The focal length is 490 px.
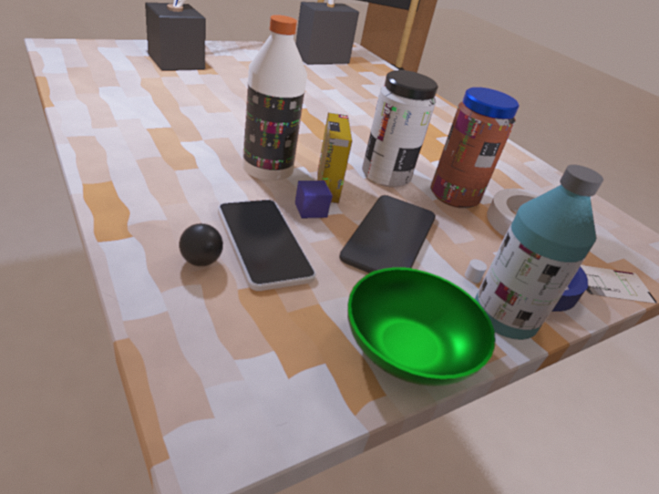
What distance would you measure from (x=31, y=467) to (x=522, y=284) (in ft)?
3.577

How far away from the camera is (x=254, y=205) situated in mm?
573

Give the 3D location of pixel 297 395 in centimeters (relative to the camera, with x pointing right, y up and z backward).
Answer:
(-2.5, -11.8, -38.7)

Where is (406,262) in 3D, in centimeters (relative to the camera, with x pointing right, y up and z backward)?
(8.5, -1.8, -53.6)

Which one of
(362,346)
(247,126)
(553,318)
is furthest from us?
(247,126)

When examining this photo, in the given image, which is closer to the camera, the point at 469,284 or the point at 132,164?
the point at 469,284

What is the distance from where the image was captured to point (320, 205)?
57.7 cm

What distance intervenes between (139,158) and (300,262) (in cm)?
27.8

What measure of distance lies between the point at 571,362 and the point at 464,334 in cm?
131.5

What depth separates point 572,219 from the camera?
1.346 feet

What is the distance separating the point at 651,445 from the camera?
53.54 inches

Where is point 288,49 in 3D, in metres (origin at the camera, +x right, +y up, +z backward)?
(-0.046, 0.223, -0.559)

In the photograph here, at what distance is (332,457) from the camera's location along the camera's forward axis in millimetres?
363

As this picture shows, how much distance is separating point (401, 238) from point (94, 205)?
1.133 ft

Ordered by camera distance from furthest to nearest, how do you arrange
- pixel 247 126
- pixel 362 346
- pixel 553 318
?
pixel 247 126 → pixel 553 318 → pixel 362 346

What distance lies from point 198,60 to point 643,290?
78.5cm

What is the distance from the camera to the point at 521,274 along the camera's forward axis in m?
0.442

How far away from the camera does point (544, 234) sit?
0.416m

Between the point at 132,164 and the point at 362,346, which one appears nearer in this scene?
the point at 362,346

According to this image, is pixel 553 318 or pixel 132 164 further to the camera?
pixel 132 164

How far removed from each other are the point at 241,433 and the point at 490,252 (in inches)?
14.91

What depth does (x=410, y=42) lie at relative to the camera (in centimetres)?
246.5

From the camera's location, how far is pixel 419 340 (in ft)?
1.484
